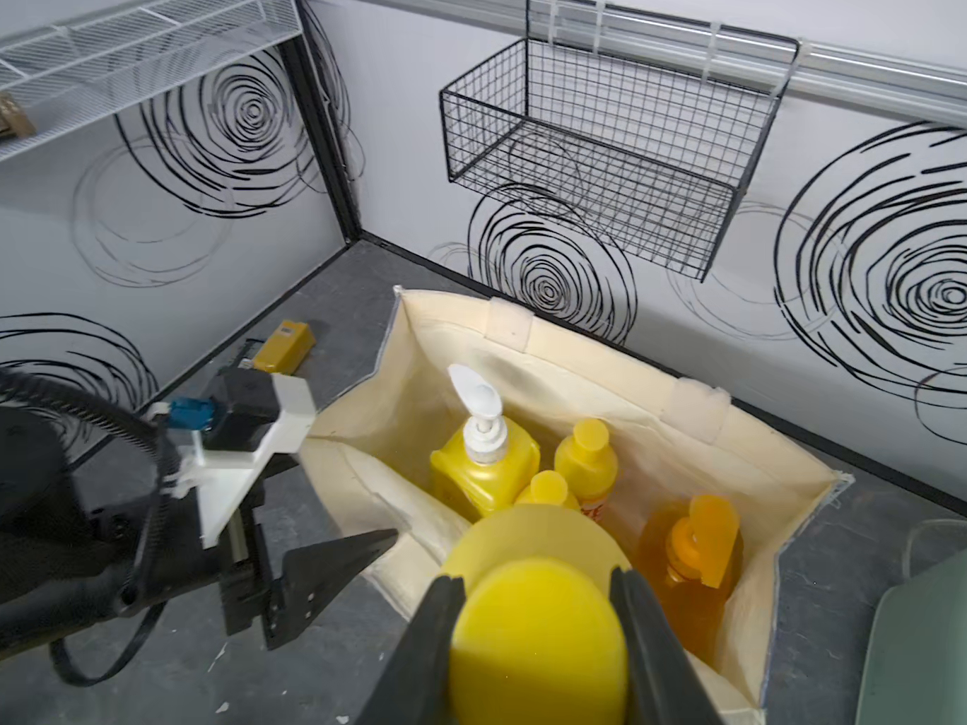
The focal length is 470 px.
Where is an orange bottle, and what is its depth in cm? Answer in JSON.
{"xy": [686, 562], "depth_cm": 32.0}
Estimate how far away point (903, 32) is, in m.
0.372
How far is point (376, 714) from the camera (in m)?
0.062
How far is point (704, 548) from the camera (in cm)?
29.5
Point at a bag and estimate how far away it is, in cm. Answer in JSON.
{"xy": [691, 446], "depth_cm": 34.9}
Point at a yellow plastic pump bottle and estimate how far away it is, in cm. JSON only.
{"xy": [484, 464], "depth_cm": 37.0}
